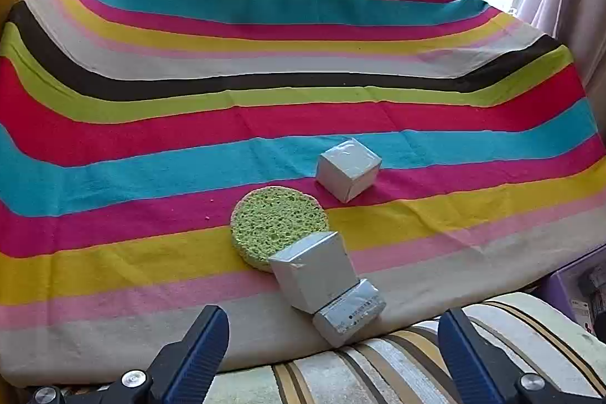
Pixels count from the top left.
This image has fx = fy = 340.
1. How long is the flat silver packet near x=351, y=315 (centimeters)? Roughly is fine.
Lengthwise, the flat silver packet near x=351, y=315 comes in at around 5 centimeters.
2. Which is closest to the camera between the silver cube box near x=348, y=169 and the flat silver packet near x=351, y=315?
Of the silver cube box near x=348, y=169 and the flat silver packet near x=351, y=315, nearest the camera position is the flat silver packet.
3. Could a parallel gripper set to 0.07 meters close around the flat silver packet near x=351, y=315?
yes
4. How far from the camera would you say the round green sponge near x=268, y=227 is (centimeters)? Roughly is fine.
The camera is separated from the round green sponge near x=268, y=227 by 26 centimeters.
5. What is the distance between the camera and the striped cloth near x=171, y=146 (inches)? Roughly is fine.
The striped cloth near x=171, y=146 has a depth from the camera of 13 inches.
